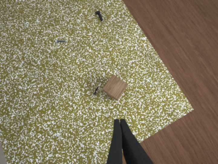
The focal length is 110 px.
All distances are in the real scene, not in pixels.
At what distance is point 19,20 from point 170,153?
157.1 centimetres

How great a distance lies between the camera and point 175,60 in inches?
52.89

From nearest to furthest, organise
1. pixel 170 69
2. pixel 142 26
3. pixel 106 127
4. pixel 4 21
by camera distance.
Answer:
pixel 106 127, pixel 4 21, pixel 170 69, pixel 142 26

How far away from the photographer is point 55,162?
0.28 meters

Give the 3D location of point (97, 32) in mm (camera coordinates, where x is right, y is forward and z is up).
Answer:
(-38, 353, 164)

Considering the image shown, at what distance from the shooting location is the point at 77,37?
13.70 inches

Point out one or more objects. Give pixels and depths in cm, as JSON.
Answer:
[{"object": "hex key", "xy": [99, 15], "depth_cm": 35.7}, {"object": "cube", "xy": [115, 87], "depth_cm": 26.9}, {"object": "bolt", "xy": [96, 90], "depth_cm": 31.0}]

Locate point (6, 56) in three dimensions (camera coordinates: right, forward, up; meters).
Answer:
(-0.322, 0.329, 0.080)

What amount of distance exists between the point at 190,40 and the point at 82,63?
1.66m

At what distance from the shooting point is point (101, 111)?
30.3cm

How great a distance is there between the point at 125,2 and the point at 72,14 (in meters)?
1.50

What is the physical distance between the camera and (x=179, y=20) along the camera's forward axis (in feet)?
4.80

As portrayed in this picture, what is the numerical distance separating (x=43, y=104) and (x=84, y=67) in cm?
15.9

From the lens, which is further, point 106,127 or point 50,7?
point 50,7

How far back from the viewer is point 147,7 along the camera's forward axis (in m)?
1.50

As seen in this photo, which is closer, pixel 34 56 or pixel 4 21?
pixel 34 56

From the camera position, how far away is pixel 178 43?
1391 mm

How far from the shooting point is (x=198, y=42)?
140.3 centimetres
